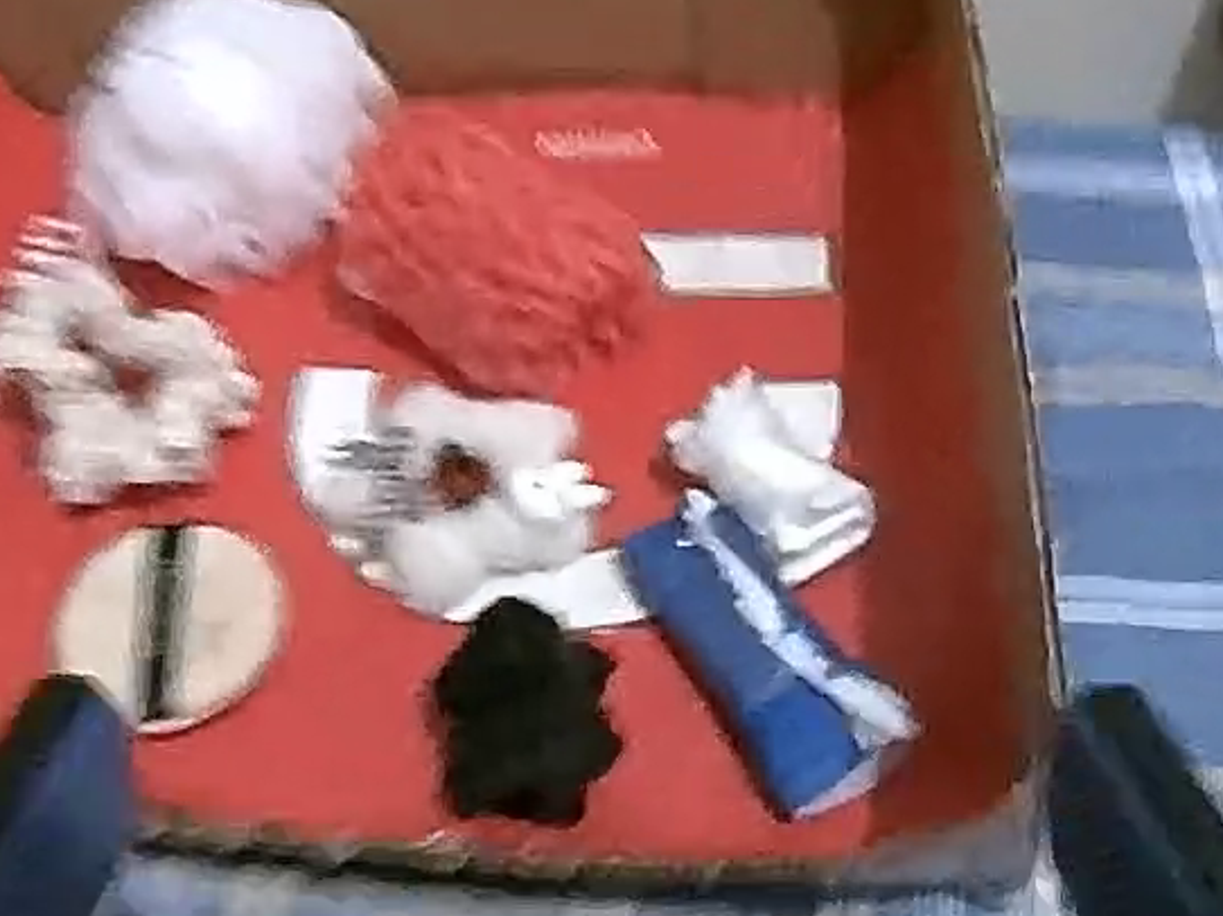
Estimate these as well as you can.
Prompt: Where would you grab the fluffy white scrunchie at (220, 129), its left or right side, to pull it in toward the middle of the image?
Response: right

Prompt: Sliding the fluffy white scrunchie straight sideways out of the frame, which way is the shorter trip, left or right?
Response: left

